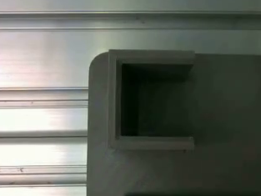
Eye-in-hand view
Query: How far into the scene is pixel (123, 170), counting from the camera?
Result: 6.3 inches.
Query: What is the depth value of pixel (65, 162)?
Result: 6.7 inches.
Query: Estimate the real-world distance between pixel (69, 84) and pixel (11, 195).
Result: 2.5 inches.
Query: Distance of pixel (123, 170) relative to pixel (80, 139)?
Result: 1.1 inches.
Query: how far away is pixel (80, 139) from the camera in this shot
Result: 6.7 inches.
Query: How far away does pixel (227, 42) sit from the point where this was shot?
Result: 6.8 inches.
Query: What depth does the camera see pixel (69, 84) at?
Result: 6.9 inches.
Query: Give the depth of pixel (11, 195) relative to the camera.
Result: 6.7 inches.
